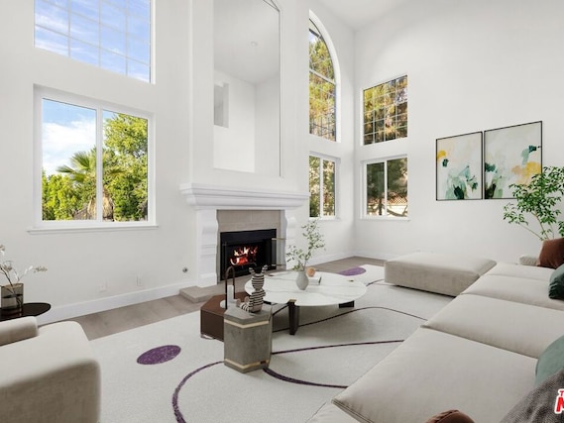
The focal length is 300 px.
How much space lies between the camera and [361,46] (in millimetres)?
6670

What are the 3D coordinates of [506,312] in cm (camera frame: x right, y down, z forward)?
(139, 62, 185)

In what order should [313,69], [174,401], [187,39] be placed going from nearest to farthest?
[174,401] → [187,39] → [313,69]

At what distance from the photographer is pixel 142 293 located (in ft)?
11.6

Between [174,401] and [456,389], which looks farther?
[174,401]

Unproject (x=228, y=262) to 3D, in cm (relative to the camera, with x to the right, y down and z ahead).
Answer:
(-79, 75, 448)

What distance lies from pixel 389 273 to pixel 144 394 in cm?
323

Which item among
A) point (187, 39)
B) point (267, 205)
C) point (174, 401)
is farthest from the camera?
point (267, 205)

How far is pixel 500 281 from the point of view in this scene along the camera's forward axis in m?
2.63

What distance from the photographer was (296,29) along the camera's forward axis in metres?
5.30

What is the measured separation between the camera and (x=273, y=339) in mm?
2513

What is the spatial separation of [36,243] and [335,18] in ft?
21.6

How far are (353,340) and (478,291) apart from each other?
1.10 m

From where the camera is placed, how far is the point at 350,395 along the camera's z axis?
106 centimetres

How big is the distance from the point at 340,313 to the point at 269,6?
190 inches

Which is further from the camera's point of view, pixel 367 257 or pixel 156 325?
pixel 367 257

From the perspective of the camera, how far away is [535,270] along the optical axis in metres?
2.99

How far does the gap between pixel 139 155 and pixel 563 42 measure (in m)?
6.04

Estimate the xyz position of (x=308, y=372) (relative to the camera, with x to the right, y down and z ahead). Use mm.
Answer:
(177, 1065, 1983)

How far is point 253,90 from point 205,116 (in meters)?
1.10

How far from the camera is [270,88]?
16.1 feet

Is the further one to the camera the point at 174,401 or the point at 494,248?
the point at 494,248

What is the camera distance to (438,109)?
5.47 m
